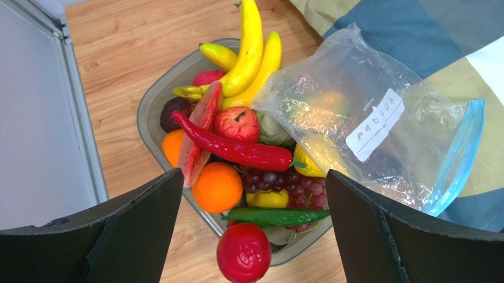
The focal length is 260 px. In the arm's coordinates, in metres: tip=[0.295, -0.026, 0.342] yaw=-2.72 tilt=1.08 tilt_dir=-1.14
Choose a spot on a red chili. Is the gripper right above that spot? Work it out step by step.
Red chili: pixel (261, 156)
Where the gripper would land: (259, 189)
Error right in the image: about 0.002 m
Error up in the image: about 0.039 m
Image right, in the arm's axes = (cos(yaw), sin(yaw)) = (cos(-2.72), sin(-2.72)) = (-0.912, -0.409)
Image up, in the arm's axes = (-sin(yaw), cos(yaw)) = (0.409, -0.912)
Move = error right * image right + error up * image up = 0.002 * (-0.912, -0.409) + 0.039 * (0.409, -0.912) = (0.014, -0.036) m
New position = tip + move = (0.295, -0.026) + (0.014, -0.036) = (0.309, -0.062) m
Distance to move = sqrt(0.014^2 + (-0.036)^2) = 0.039 m
Lined up (within 0.02 m)? 0.039 >= 0.02, so no
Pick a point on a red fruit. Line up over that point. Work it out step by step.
Red fruit: pixel (244, 248)
Where the gripper would land: (259, 189)
Error right in the image: about -0.019 m
Error up in the image: about -0.074 m
Image right, in the arm's axes = (cos(yaw), sin(yaw)) = (cos(-2.72), sin(-2.72)) = (-0.912, -0.409)
Image up, in the arm's axes = (-sin(yaw), cos(yaw)) = (0.409, -0.912)
Move = error right * image right + error up * image up = -0.019 * (-0.912, -0.409) + (-0.074) * (0.409, -0.912) = (-0.013, 0.075) m
New position = tip + move = (0.295, -0.026) + (-0.013, 0.075) = (0.282, 0.049) m
Distance to move = sqrt((-0.013)^2 + 0.075^2) = 0.076 m
Lined up already (within 0.02 m)? 0.076 >= 0.02, so no
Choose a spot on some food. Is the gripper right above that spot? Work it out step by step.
Food: pixel (235, 122)
Where the gripper would land: (259, 189)
Error right in the image: about -0.033 m
Error up in the image: about 0.089 m
Image right, in the arm's axes = (cos(yaw), sin(yaw)) = (cos(-2.72), sin(-2.72)) = (-0.912, -0.409)
Image up, in the arm's axes = (-sin(yaw), cos(yaw)) = (0.409, -0.912)
Move = error right * image right + error up * image up = -0.033 * (-0.912, -0.409) + 0.089 * (0.409, -0.912) = (0.066, -0.068) m
New position = tip + move = (0.295, -0.026) + (0.066, -0.068) = (0.361, -0.094) m
Distance to move = sqrt(0.066^2 + (-0.068)^2) = 0.095 m
Lined up (within 0.02 m)? 0.095 >= 0.02, so no
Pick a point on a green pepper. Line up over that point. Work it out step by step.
Green pepper: pixel (266, 217)
Where the gripper would land: (259, 189)
Error right in the image: about 0.010 m
Error up in the image: about -0.039 m
Image right, in the arm's axes = (cos(yaw), sin(yaw)) = (cos(-2.72), sin(-2.72)) = (-0.912, -0.409)
Image up, in the arm's axes = (-sin(yaw), cos(yaw)) = (0.409, -0.912)
Move = error right * image right + error up * image up = 0.010 * (-0.912, -0.409) + (-0.039) * (0.409, -0.912) = (-0.025, 0.031) m
New position = tip + move = (0.295, -0.026) + (-0.025, 0.031) = (0.270, 0.005) m
Distance to move = sqrt((-0.025)^2 + 0.031^2) = 0.040 m
Lined up already (within 0.02 m)? 0.040 >= 0.02, so no
